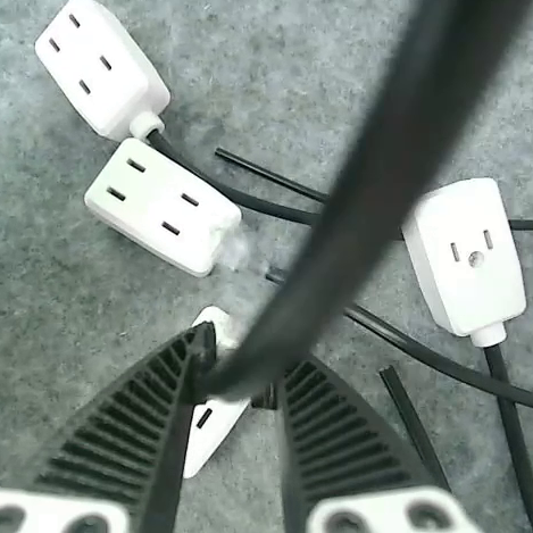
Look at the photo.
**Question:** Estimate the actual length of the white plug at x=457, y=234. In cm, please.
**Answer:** around 5.8 centimeters

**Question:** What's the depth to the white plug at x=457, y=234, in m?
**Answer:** around 0.172 meters

